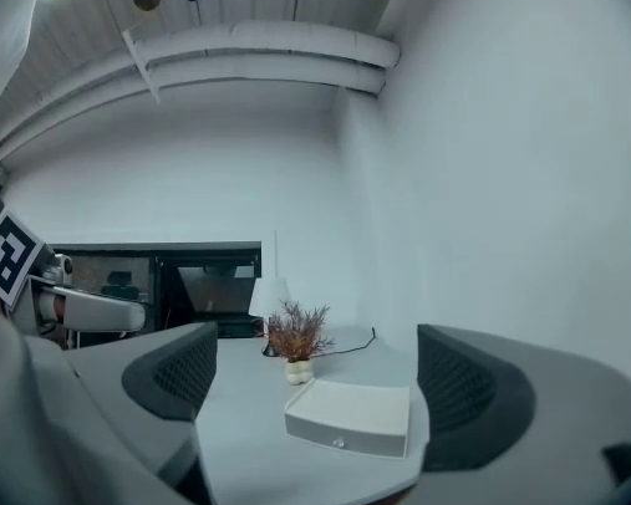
What's the range from the camera to the point at 200,198?
Options: 114.4 centimetres | 197.3 centimetres
114.4 centimetres
How far away from the viewer does the point at 385,321 sit?
Options: 50.0 centimetres | 153.8 centimetres | 87.7 centimetres | 28.5 centimetres
87.7 centimetres
Find the distance between the point at 199,239 and the camera.
Options: 111.5 centimetres | 55.4 centimetres
111.5 centimetres
how much behind the point at 395,306 is the point at 266,275
Options: 48.4 centimetres | 29.4 centimetres | 79.6 centimetres
29.4 centimetres
Work out how far the point at 320,205 is from the camera's viewpoint.
Options: 128.9 centimetres | 198.2 centimetres
128.9 centimetres
please estimate depth for the point at 270,301
Options: 36.7 centimetres | 80.6 centimetres | 177.0 centimetres | 388.7 centimetres
80.6 centimetres
If I drew a straight line from the point at 199,239 to the point at 320,205, how long would it be?
Options: 85.5 centimetres | 53.3 centimetres
85.5 centimetres
